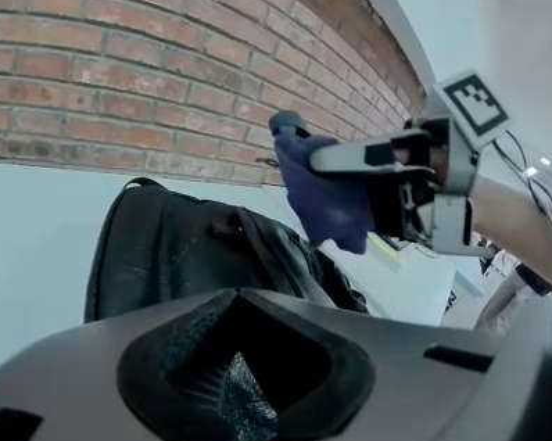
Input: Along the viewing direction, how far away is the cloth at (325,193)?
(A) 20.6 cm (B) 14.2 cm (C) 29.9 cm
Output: (A) 20.6 cm
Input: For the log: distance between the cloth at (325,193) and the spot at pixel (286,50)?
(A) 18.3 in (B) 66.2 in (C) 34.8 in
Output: (A) 18.3 in
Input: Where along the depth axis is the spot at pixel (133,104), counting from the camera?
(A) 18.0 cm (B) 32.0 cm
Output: (B) 32.0 cm
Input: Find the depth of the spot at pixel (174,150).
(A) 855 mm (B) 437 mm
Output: (B) 437 mm
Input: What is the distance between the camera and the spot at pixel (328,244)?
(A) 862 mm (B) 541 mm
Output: (B) 541 mm
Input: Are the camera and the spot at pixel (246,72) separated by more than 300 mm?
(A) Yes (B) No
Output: (A) Yes
